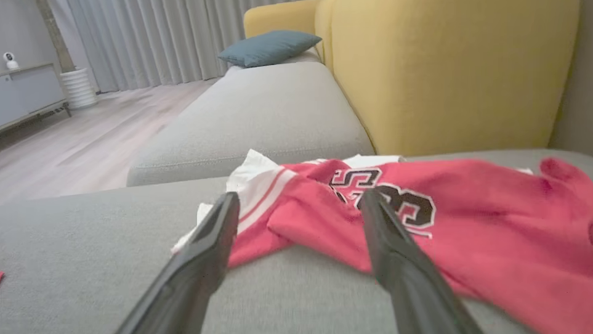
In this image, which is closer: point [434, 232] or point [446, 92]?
point [434, 232]
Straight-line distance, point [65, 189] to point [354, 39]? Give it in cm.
142.2 cm
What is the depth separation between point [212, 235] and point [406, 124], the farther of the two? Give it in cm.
47.5 cm
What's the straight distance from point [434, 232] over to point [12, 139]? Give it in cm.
316.9 cm
